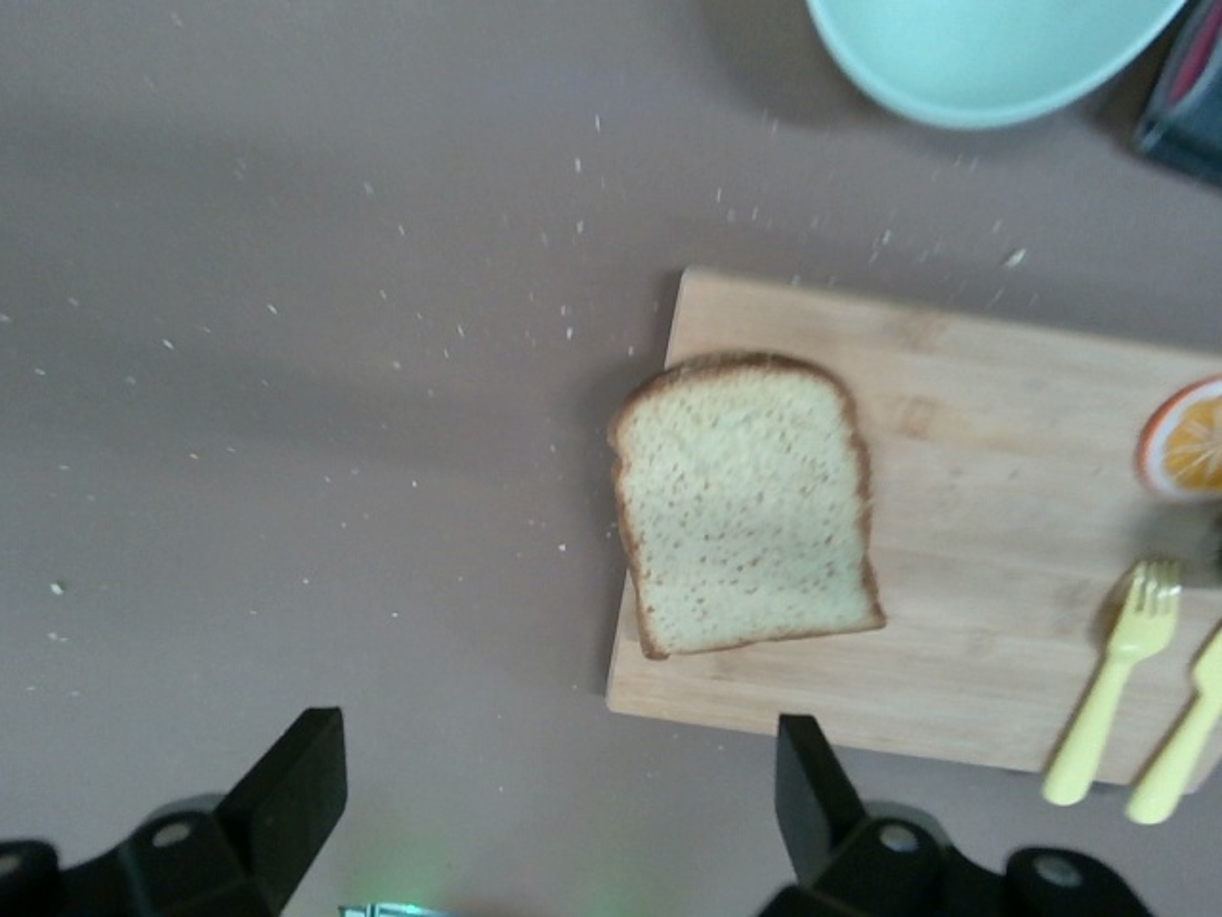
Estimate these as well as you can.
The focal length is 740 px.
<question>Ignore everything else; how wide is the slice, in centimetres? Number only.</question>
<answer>10.6</answer>
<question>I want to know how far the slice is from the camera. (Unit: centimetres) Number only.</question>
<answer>31.5</answer>
